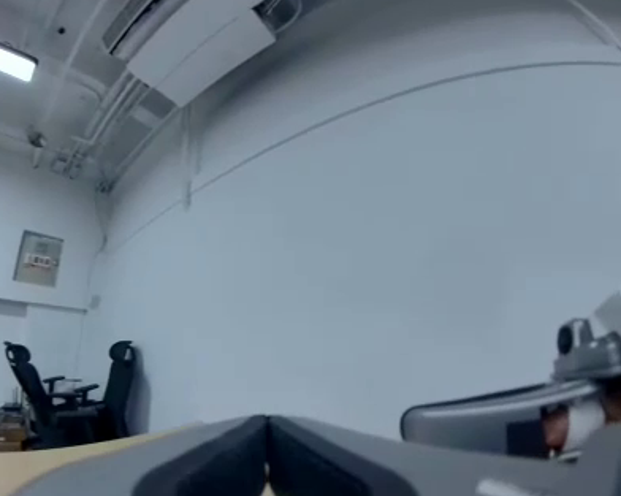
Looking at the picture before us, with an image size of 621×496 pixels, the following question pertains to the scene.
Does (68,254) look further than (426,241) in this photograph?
Yes

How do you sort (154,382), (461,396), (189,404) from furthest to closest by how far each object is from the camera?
(154,382) > (189,404) > (461,396)

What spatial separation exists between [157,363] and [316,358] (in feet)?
3.51

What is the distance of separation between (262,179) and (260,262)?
435 millimetres

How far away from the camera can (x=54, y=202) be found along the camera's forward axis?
1.72 meters

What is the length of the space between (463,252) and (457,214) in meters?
0.13

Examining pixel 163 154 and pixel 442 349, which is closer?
pixel 442 349

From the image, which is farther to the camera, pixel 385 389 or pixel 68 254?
pixel 68 254

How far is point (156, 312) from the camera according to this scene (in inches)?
51.07

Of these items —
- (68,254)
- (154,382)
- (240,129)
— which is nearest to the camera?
(154,382)

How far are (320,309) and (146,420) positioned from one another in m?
1.42

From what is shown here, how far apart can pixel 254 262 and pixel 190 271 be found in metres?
0.47

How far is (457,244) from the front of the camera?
2.390ft

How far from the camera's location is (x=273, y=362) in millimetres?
852

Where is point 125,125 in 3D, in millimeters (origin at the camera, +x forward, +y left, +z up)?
(1852, 1691, 1301)

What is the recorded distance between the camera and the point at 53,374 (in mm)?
1252

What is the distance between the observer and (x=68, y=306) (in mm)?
1623

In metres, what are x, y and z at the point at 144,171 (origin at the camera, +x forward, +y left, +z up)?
(2.029, 1.581, 0.837)

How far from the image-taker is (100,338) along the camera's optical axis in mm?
1612

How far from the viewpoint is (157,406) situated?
1.05 metres

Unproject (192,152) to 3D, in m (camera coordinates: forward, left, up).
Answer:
(1.671, 0.855, 0.762)

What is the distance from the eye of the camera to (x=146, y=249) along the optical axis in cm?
157.7

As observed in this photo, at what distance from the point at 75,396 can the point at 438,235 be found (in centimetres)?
232.9
